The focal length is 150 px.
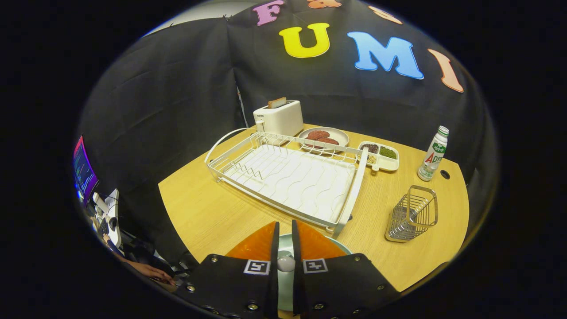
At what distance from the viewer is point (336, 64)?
1.634 feet

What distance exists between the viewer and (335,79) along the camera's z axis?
56.1cm

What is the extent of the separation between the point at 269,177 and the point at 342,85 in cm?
59.6

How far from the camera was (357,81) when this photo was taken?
510mm

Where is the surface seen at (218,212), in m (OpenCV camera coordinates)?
(-0.174, 0.136, 0.316)

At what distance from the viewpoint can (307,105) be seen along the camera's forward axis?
0.735 metres

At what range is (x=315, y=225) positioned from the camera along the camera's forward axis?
0.271 m

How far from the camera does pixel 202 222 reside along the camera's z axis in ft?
0.952

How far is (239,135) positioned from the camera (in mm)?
750

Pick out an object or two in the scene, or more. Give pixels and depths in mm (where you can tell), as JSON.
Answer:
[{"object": "plate", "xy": [340, 246]}, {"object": "wire basket", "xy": [412, 215]}, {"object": "white dish rack", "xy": [288, 177], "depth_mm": 396}, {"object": "toaster", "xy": [279, 117], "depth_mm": 491}, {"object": "spoon", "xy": [285, 262]}, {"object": "wooden table", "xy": [212, 212], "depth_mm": 317}]

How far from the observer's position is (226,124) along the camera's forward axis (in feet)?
2.912

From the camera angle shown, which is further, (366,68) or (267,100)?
(267,100)

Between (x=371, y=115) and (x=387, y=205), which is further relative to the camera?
(x=371, y=115)

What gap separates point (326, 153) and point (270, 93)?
1.996 ft

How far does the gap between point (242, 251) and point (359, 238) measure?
0.247 metres

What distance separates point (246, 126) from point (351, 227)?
101.9 cm

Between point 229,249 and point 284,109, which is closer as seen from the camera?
point 229,249

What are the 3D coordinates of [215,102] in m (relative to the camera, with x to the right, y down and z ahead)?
(-0.458, -0.458, 0.759)
